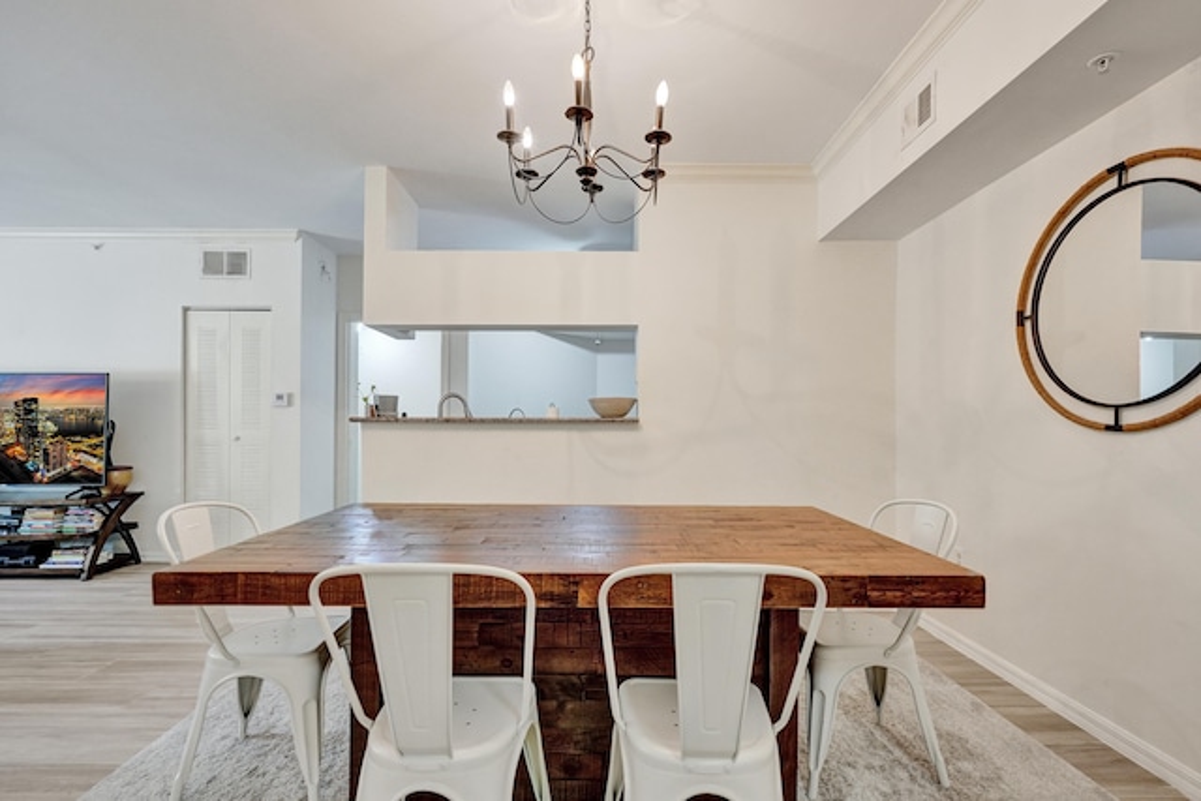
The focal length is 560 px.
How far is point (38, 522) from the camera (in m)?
4.01
